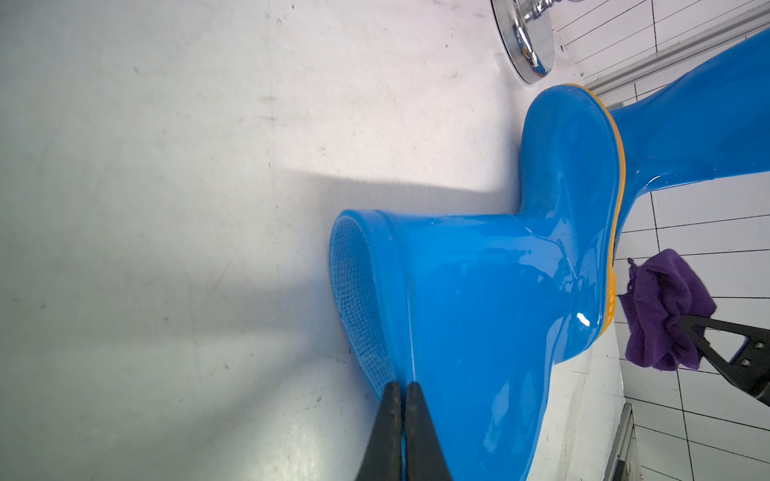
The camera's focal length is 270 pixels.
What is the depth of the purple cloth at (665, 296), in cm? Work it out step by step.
Actual size ≈ 13.8 cm
Opposite edges: (660, 252), (675, 369)
Apparent size = √((675 - 660)² + (369 - 252)²) = 118 px
Distance = focal length · actual size / apparent size = 270 · 13.8 / 118 = 31.6 cm
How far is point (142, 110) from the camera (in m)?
0.079
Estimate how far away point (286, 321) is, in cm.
10.2
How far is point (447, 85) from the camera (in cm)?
20.2
